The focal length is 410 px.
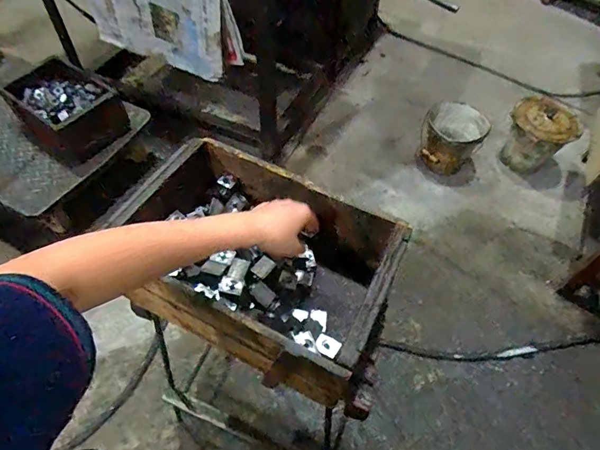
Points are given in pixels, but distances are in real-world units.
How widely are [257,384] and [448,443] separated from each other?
1.828 ft

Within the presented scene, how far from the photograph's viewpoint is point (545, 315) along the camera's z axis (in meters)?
1.417

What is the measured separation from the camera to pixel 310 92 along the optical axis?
2213mm

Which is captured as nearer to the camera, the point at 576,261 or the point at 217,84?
the point at 576,261

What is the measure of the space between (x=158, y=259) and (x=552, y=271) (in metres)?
1.560

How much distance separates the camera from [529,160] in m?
1.757

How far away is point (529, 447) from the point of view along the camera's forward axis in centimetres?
119.6

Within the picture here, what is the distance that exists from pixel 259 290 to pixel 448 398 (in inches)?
36.76

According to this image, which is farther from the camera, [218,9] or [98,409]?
[218,9]

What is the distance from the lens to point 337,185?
5.840ft

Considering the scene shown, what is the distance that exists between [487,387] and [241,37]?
1.491 meters

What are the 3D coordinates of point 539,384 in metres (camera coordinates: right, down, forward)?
(0.736, 0.489, 1.275)

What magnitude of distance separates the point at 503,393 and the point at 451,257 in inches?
19.66

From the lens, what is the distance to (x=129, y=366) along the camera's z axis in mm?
1277

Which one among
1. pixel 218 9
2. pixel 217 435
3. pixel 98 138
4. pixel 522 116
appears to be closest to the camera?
pixel 217 435

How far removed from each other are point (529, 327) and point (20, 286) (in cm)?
150.8

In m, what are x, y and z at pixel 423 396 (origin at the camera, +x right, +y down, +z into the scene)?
(0.370, 0.515, 1.243)

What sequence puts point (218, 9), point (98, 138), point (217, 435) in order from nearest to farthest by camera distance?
point (217, 435), point (218, 9), point (98, 138)

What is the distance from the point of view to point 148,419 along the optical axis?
117.4cm

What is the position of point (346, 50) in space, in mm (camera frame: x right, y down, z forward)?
(258, -964, 2286)

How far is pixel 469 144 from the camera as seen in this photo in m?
1.676

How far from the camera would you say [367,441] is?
1172 mm

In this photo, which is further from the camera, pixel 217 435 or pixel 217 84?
pixel 217 84
